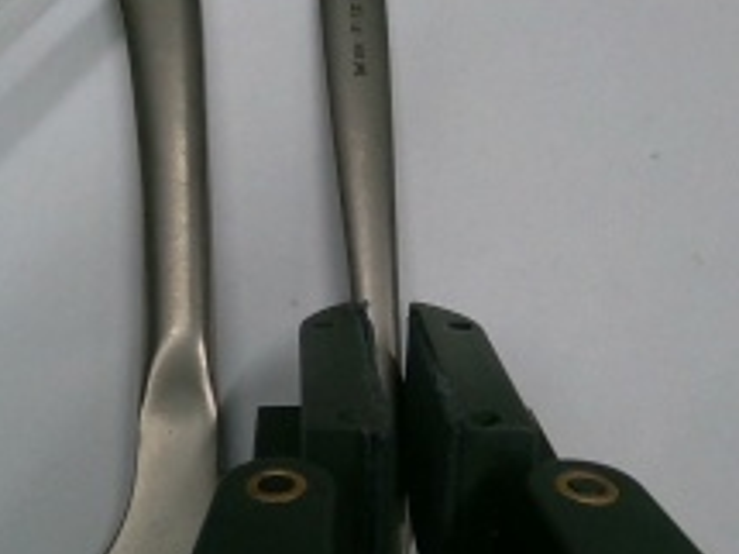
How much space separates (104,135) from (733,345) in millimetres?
113

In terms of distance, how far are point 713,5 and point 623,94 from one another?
0.034 metres

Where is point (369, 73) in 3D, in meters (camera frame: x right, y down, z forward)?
(0.000, -0.038, 0.142)

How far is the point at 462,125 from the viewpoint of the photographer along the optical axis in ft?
0.463

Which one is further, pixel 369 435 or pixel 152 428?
pixel 152 428

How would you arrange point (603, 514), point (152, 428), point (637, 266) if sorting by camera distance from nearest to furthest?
1. point (603, 514)
2. point (152, 428)
3. point (637, 266)

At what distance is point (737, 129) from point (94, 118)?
0.120m

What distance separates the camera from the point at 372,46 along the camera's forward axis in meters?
0.145

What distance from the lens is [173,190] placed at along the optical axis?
123 millimetres

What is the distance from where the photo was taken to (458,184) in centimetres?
13.5

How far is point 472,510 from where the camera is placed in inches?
2.88

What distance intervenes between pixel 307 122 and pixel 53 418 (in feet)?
0.224

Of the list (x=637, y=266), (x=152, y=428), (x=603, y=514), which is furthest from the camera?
(x=637, y=266)

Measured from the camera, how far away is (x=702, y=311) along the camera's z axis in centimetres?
12.7

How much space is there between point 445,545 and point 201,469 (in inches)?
1.68

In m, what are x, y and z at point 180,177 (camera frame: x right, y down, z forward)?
(-0.032, -0.017, 0.124)

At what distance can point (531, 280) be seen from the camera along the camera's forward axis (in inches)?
4.99

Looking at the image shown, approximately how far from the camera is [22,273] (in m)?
0.119

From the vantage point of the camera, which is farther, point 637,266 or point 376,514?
point 637,266

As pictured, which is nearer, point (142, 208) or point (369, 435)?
point (369, 435)

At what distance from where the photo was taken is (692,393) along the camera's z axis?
120 mm

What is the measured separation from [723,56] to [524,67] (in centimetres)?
4.1

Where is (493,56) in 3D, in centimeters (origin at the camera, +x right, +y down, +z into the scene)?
(2.4, -4.3, 15.0)
